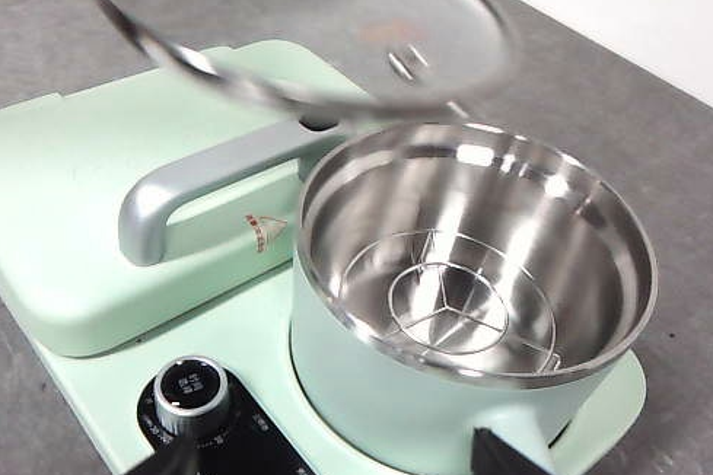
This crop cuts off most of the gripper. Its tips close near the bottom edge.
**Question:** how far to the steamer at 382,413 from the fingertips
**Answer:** approx 0.153 m

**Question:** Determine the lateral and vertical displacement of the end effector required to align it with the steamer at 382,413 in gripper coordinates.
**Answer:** right by 0.020 m, down by 0.073 m

